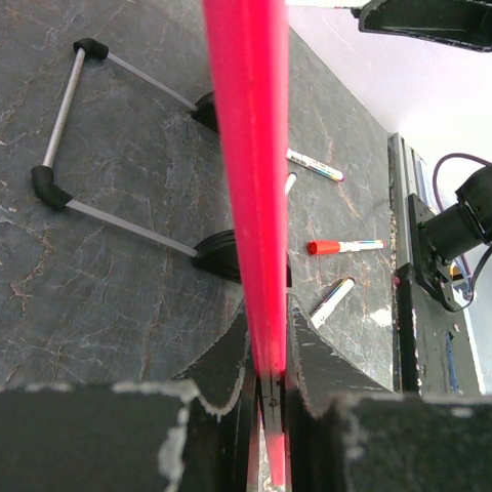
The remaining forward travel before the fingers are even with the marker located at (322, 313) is ten centimetres.
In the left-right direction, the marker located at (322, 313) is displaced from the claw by four centimetres right.
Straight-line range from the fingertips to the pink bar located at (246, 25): twelve centimetres.
